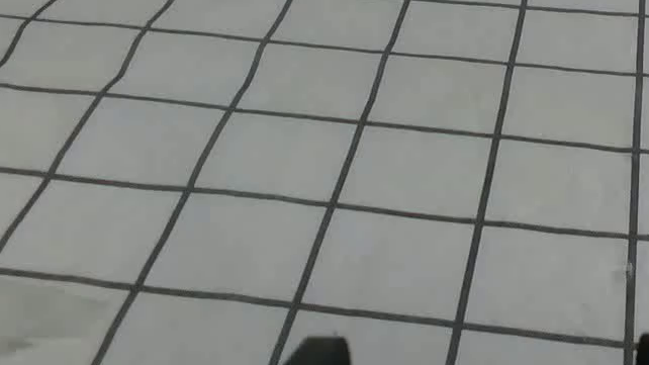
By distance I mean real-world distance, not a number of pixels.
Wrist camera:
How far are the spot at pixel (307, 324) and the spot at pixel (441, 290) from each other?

about 3.7 centimetres

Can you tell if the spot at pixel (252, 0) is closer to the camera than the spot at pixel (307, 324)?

no

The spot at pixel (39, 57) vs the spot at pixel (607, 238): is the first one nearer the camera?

no

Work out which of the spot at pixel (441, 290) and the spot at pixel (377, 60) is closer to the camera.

the spot at pixel (441, 290)

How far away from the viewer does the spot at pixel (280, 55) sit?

about 33.6 centimetres

